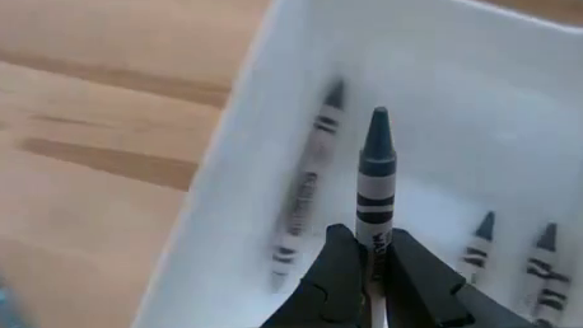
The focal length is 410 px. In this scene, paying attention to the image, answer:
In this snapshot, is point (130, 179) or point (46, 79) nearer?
point (130, 179)

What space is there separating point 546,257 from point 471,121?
6.6 cm

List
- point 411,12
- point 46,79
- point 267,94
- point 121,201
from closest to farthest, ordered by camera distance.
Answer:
point 267,94, point 411,12, point 121,201, point 46,79

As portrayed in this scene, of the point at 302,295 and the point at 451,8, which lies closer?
the point at 302,295

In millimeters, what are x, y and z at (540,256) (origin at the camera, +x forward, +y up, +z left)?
(159, -38, -104)

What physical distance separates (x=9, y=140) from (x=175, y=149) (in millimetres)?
91

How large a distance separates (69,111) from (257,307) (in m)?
0.142

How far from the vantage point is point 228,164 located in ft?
0.411

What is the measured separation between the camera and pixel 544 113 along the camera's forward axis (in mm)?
158

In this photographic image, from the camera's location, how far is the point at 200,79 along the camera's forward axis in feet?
0.715

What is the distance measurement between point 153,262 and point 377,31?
0.486 feet

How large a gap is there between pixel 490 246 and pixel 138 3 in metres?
0.217

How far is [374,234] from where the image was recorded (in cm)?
9.0

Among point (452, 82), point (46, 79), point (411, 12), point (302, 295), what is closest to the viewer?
point (302, 295)

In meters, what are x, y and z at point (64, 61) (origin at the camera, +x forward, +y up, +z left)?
(0.236, 0.054, 0.120)

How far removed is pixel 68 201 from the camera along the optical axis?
0.218m

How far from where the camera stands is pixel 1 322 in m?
0.212

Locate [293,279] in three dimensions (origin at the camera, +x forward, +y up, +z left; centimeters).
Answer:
(18.4, -5.2, -0.1)

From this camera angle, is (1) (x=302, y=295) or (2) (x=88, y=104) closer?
(1) (x=302, y=295)

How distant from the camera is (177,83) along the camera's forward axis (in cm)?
22.0

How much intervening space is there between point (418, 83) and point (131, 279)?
0.163 m

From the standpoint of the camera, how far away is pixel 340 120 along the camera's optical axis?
7.64 inches

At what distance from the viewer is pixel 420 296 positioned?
66mm
